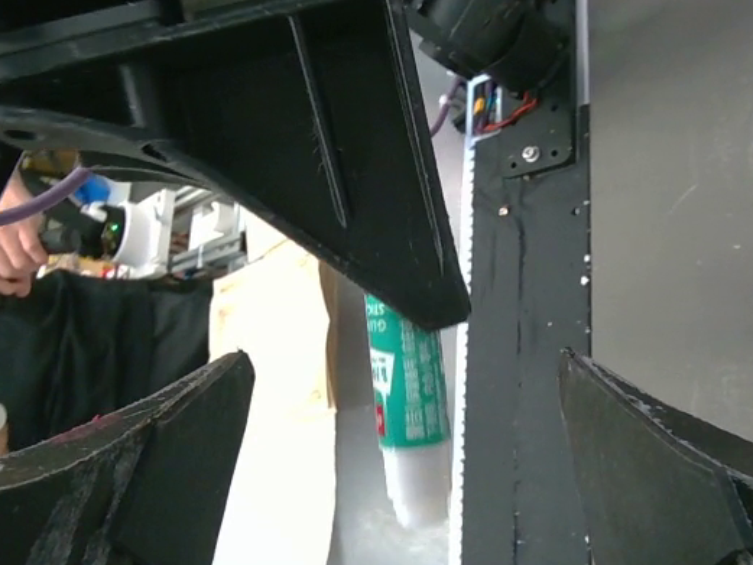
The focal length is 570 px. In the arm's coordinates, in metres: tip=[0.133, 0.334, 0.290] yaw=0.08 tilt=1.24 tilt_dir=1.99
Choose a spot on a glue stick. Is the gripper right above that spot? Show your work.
Glue stick: pixel (411, 398)
Spot straight below the gripper: (404, 364)
Error right in the picture ≈ 0.005 m
Error up in the picture ≈ -0.008 m
Picture right, in the arm's axes = (cos(yaw), sin(yaw)) = (cos(0.08), sin(0.08)) = (0.997, 0.080)
Picture up, in the arm's axes = (-sin(yaw), cos(yaw)) = (-0.080, 0.997)
Move = error right × picture right + error up × picture up = 0.005 × (0.997, 0.080) + (-0.008) × (-0.080, 0.997) = (0.006, -0.008) m
Goal = tip + move = (0.133, 0.334) + (0.006, -0.008) = (0.139, 0.326) m
Distance to move = √(0.006² + (-0.008)²) = 0.010 m
Lined up (within 0.02 m)? 0.010 < 0.02, so yes
